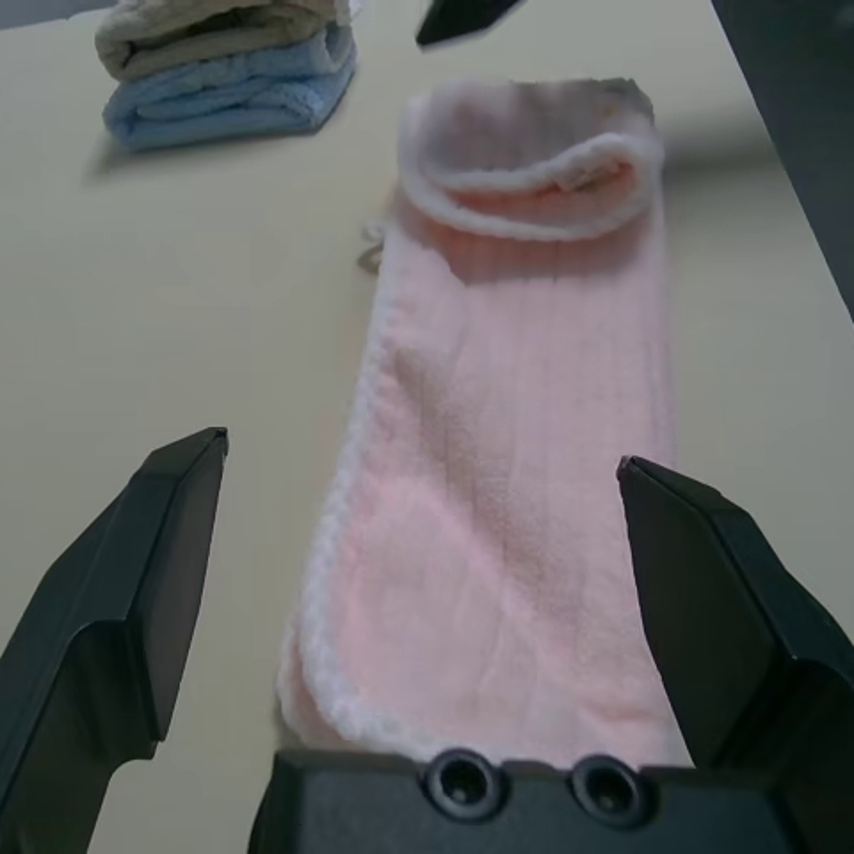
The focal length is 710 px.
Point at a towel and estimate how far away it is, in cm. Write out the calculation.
Location: (145, 36)
Edges: (95, 40), (303, 40)
Size in the image = 303 − 95 = 208 px
Actual size ≈ 12.7 cm
Distance = focal length × actual size / size in the image = 710 × 12.7 / 208 = 43.4 cm
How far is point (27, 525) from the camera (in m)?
0.27
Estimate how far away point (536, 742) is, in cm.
17.7
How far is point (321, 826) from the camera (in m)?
0.06
